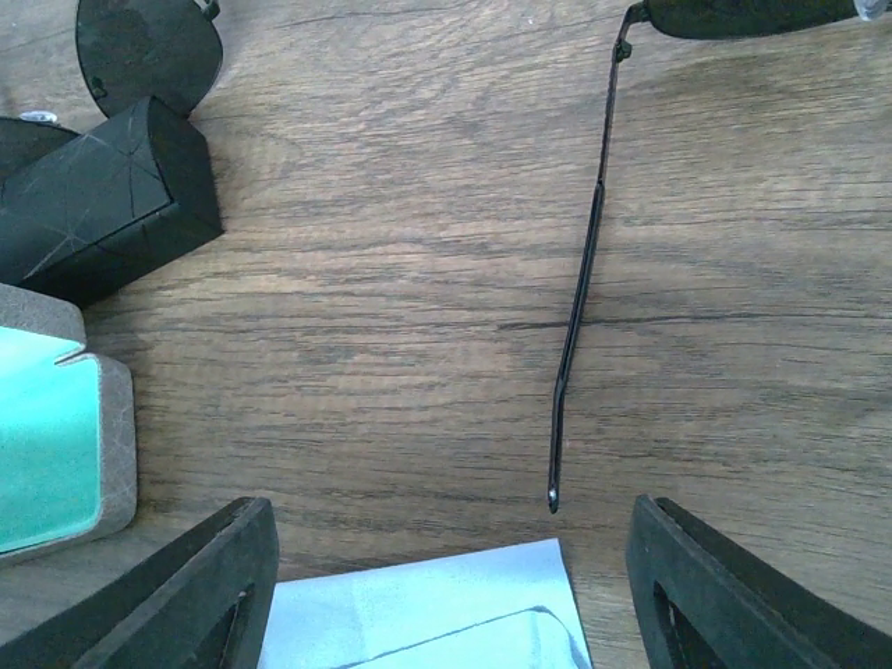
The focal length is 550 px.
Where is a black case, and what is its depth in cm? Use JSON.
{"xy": [119, 202], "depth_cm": 19.7}
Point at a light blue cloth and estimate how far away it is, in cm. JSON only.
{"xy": [496, 606], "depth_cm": 15.2}
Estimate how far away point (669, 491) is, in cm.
14.7
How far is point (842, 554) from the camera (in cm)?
13.2
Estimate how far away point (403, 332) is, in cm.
18.5
